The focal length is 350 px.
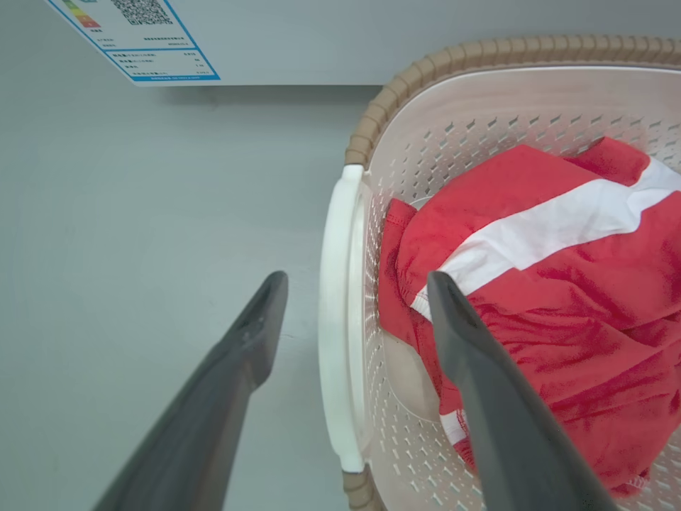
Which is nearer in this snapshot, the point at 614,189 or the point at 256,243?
the point at 614,189

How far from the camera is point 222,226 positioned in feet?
0.938

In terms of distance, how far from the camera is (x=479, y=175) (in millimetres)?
194

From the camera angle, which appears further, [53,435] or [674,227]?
[53,435]

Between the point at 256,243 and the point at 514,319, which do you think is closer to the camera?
the point at 514,319

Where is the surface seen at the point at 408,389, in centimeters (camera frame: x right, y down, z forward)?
(4.5, 8.9, 22.2)

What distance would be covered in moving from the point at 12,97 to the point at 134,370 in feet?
0.852

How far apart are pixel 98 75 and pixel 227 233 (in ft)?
0.590

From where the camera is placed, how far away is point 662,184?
0.199 meters

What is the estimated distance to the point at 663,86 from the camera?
153 millimetres

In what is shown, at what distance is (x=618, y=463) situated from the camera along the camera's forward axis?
0.517ft

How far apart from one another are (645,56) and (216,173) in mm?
280

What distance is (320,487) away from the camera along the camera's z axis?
0.826 ft

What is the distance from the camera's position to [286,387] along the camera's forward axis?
26.4cm

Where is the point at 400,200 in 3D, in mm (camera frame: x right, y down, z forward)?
(39, -36, 223)

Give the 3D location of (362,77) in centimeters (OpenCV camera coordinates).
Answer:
(1.6, -12.5, 24.6)

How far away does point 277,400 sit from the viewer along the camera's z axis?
10.32 inches

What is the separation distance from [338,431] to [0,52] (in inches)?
16.90

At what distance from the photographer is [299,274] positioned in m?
0.275

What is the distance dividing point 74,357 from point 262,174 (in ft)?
0.684

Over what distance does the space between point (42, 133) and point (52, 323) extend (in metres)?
0.161
